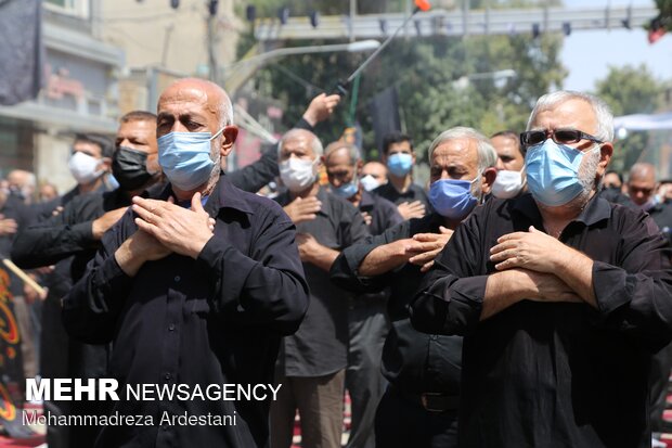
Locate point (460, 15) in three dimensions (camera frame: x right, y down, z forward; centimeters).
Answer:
(334, -560, 2748)

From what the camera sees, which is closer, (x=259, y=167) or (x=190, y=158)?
(x=190, y=158)

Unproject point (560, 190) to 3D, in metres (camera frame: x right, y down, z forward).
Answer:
(0.74, -0.11, 3.37)

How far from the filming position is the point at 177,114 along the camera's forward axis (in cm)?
364

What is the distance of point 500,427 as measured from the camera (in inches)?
130

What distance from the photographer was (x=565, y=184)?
336 cm

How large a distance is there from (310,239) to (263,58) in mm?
18801

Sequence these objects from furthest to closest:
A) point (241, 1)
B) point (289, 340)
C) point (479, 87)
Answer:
point (479, 87) > point (241, 1) > point (289, 340)

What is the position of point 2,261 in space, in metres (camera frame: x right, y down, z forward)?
(-2.66, 0.30, 8.16)

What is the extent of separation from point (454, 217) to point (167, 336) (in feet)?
5.79

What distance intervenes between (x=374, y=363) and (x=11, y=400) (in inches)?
112

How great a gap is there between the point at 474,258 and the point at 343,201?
3.23 meters

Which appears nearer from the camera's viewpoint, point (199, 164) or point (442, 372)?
point (199, 164)

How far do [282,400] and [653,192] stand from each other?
617 cm

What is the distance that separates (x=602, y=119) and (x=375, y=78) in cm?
2788

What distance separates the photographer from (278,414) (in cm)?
615

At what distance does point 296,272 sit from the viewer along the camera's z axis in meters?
3.53

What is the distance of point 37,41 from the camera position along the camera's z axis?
9.43m

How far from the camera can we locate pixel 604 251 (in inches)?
131

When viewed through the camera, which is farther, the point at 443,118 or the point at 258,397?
the point at 443,118

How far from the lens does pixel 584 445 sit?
317cm

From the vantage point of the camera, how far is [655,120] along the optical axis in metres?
16.9

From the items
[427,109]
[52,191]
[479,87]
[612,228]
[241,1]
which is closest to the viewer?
[612,228]
